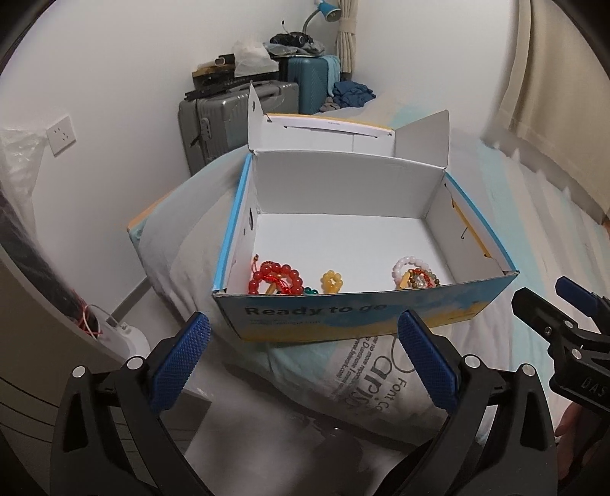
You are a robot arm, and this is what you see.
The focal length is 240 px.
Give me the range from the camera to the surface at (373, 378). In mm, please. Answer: Approx. 252 mm
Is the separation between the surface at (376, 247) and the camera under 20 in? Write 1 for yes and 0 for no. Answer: 1
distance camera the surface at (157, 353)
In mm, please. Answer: Approx. 71 mm
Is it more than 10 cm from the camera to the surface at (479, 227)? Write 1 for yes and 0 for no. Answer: 1
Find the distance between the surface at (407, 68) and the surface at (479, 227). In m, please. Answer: Approx. 1.179 m
